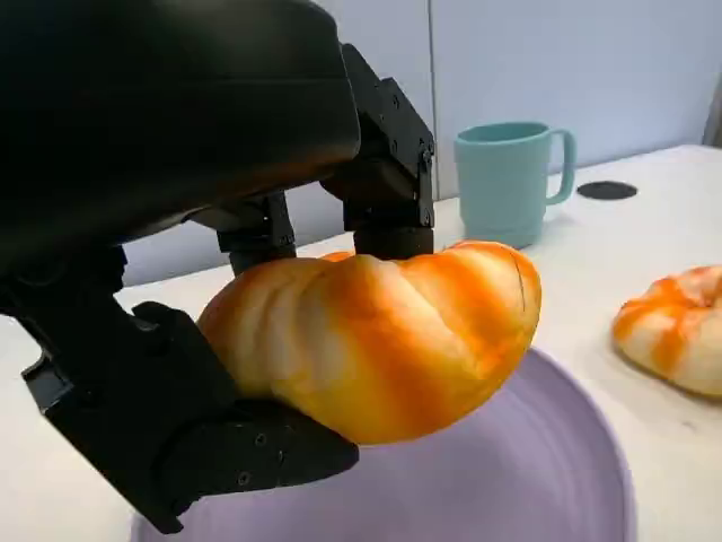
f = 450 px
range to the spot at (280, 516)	0.186 m
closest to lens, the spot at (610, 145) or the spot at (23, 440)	the spot at (23, 440)
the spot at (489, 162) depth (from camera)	0.340 m
